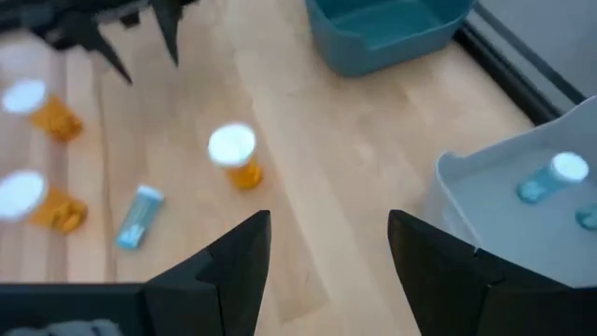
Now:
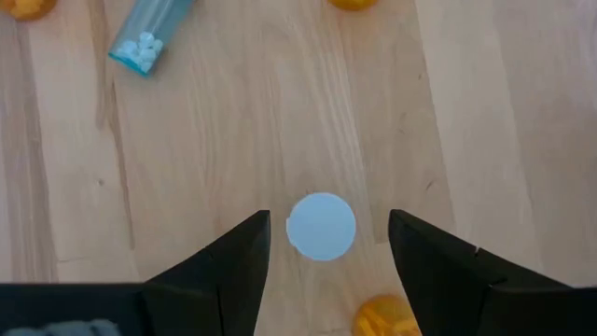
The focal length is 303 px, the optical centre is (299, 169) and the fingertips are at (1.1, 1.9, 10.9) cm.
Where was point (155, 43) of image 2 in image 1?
[140, 229]
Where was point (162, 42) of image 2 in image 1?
[144, 227]
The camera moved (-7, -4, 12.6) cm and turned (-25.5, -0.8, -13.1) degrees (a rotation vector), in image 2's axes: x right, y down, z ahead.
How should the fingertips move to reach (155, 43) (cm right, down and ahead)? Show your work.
Same point in image 1: (140, 229)
Lens distortion: small, but the parallax is too slight for a reliable depth
Depth by eye ≈ 16.8 cm
Right of the camera ≈ -8.1 cm
Down from the camera ≈ -7.1 cm
From the fingertips = (right, down, depth) - fingertips = (-8.1, -7.1, 16.8) - (1.1, 1.9, 10.9) = (-9.2, -9.0, 5.9) cm
Would the fingertips close on that exact spot? no
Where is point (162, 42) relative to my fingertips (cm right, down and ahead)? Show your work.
Same point in image 1: (144, 227)
Lens distortion: small, but the parallax is too slight for a reliable depth
Depth by eye ≈ 17.3 cm
Right of the camera = (x - centre x) × depth / focal length = (162 - 299) × 17.3 / 303 = -7.8 cm
Down from the camera = (y - centre y) × depth / focal length = (42 - 169) × 17.3 / 303 = -7.3 cm
From the fingertips = (right, down, depth) - fingertips = (-7.8, -7.3, 17.3) - (1.1, 1.9, 10.9) = (-8.9, -9.2, 6.4) cm
Would the fingertips close on that exact spot? no
